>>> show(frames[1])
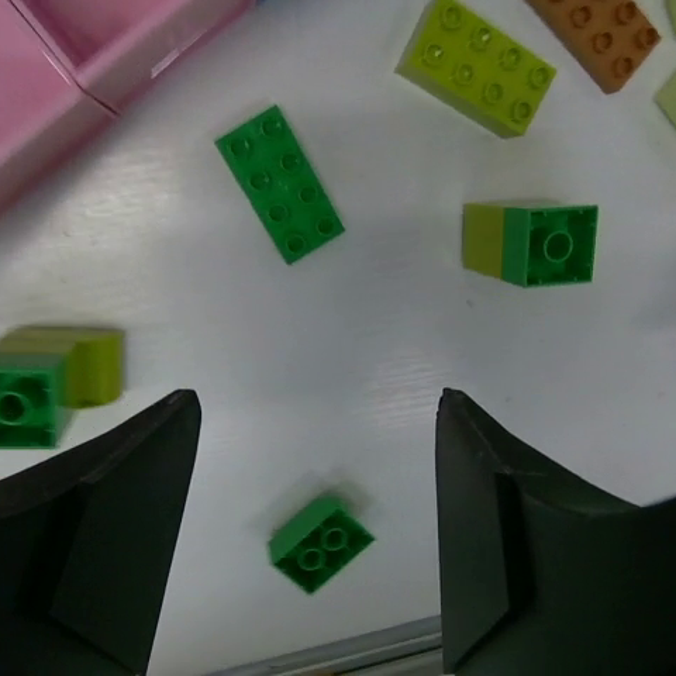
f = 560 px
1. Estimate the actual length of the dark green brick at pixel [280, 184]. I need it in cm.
6.2
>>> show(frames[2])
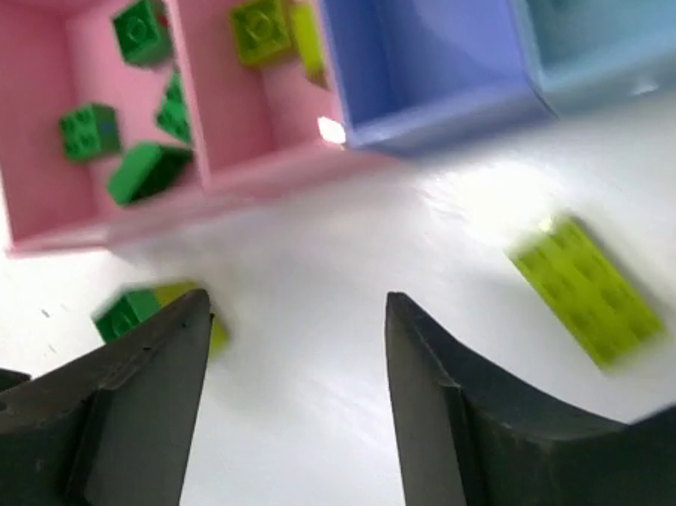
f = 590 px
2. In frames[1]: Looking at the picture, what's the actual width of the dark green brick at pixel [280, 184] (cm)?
3.1
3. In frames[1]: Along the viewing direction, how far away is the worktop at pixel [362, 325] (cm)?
28.1
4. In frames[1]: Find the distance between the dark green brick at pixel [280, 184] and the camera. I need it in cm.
24.5
